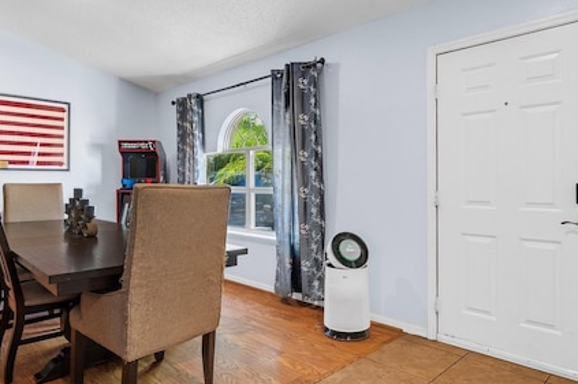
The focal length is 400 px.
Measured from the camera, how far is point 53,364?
224cm

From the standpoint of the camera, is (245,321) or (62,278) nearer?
(62,278)

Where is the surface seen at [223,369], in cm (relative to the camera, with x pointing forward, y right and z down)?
(239, -40, 106)

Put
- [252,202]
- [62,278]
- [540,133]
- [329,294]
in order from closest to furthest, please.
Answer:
[62,278]
[540,133]
[329,294]
[252,202]

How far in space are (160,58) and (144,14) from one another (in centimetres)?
90

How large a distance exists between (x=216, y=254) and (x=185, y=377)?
805mm

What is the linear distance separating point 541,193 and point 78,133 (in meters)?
4.91

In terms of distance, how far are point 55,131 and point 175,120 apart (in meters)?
1.46

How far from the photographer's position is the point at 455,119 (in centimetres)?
274

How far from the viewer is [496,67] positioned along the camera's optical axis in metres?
2.56

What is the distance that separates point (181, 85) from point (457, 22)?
12.0 ft

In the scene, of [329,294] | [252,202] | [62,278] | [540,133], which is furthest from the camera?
[252,202]

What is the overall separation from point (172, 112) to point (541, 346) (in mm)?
4763

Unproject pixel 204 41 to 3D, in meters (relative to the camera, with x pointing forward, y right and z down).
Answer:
(3.87, -0.84, -1.49)

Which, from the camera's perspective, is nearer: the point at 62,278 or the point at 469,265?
the point at 62,278

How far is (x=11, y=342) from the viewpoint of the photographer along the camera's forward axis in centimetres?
217

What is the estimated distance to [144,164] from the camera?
511cm

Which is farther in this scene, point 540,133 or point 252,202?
point 252,202

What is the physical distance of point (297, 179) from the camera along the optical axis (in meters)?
3.61

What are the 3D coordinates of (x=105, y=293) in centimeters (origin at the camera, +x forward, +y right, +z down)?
(197, -92, 50)

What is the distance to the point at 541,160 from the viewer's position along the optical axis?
2.42 metres

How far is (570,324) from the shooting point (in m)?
2.35

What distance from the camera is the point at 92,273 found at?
1712mm
